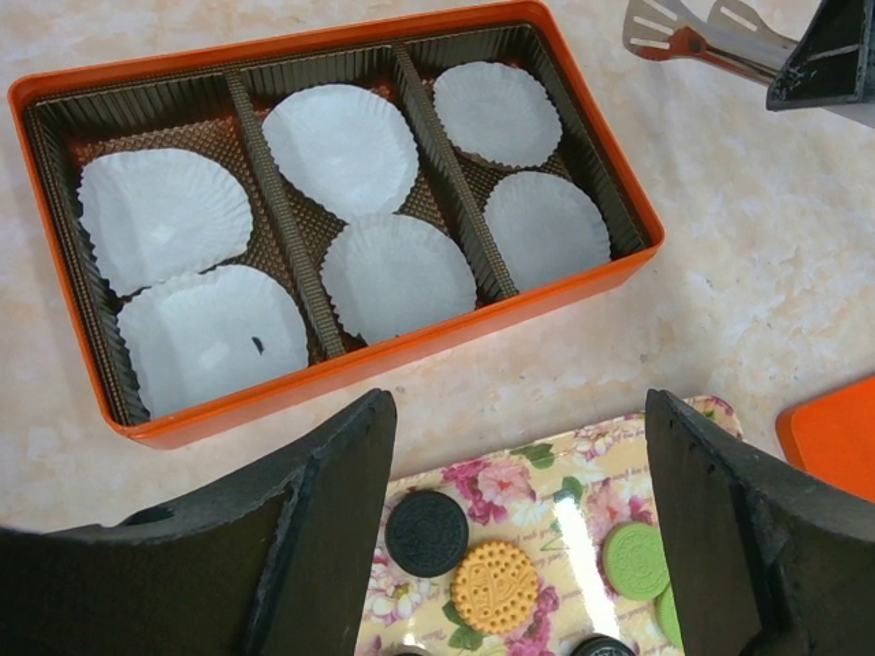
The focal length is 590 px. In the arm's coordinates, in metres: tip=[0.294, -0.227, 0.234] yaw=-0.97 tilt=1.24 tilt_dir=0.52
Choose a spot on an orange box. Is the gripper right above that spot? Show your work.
Orange box: pixel (192, 96)
Spot straight below the gripper: (424, 487)
Error right in the image ≈ -0.158 m
Error up in the image ≈ 0.219 m
Image right, in the arm's axes = (cos(yaw), sin(yaw)) = (cos(-0.97), sin(-0.97)) = (0.565, -0.825)
Image up, in the arm's axes = (-sin(yaw), cos(yaw)) = (0.825, 0.565)
Move = error right × image right + error up × image up = -0.158 × (0.565, -0.825) + 0.219 × (0.825, 0.565) = (0.091, 0.254) m
Target = tip + move = (0.294, -0.227) + (0.091, 0.254) = (0.385, 0.027) m
Distance to move = √(0.091² + 0.254²) = 0.270 m
Lined up (within 0.02 m)? 0.270 ≥ 0.02, so no
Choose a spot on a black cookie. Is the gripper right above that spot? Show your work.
Black cookie: pixel (425, 532)
Spot straight below the gripper: (424, 487)
Error right in the image ≈ 0.002 m
Error up in the image ≈ -0.026 m
Image right, in the arm's axes = (cos(yaw), sin(yaw)) = (cos(-0.97), sin(-0.97)) = (0.565, -0.825)
Image up, in the arm's axes = (-sin(yaw), cos(yaw)) = (0.825, 0.565)
Move = error right × image right + error up × image up = 0.002 × (0.565, -0.825) + (-0.026) × (0.825, 0.565) = (-0.020, -0.016) m
Target = tip + move = (0.294, -0.227) + (-0.020, -0.016) = (0.274, -0.243) m
Distance to move = √((-0.020)² + (-0.016)²) = 0.026 m
Lined up (within 0.02 m)? 0.026 ≥ 0.02, so no
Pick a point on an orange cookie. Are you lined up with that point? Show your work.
Orange cookie: pixel (494, 584)
Spot straight below the gripper: (424, 487)
Error right in the image ≈ 0.041 m
Error up in the image ≈ -0.051 m
Image right, in the arm's axes = (cos(yaw), sin(yaw)) = (cos(-0.97), sin(-0.97)) = (0.565, -0.825)
Image up, in the arm's axes = (-sin(yaw), cos(yaw)) = (0.825, 0.565)
Move = error right × image right + error up × image up = 0.041 × (0.565, -0.825) + (-0.051) × (0.825, 0.565) = (-0.019, -0.063) m
Target = tip + move = (0.294, -0.227) + (-0.019, -0.063) = (0.275, -0.290) m
Distance to move = √((-0.019)² + (-0.063)²) = 0.066 m
Lined up (within 0.02 m)? 0.066 ≥ 0.02, so no
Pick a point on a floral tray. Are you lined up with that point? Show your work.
Floral tray: pixel (546, 492)
Spot straight below the gripper: (424, 487)
Error right in the image ≈ 0.075 m
Error up in the image ≈ 0.000 m
Image right, in the arm's axes = (cos(yaw), sin(yaw)) = (cos(-0.97), sin(-0.97)) = (0.565, -0.825)
Image up, in the arm's axes = (-sin(yaw), cos(yaw)) = (0.825, 0.565)
Move = error right × image right + error up × image up = 0.075 × (0.565, -0.825) + 0.000 × (0.825, 0.565) = (0.042, -0.062) m
Target = tip + move = (0.294, -0.227) + (0.042, -0.062) = (0.336, -0.289) m
Distance to move = √(0.042² + (-0.062)²) = 0.075 m
Lined up (within 0.02 m)? 0.075 ≥ 0.02, so no
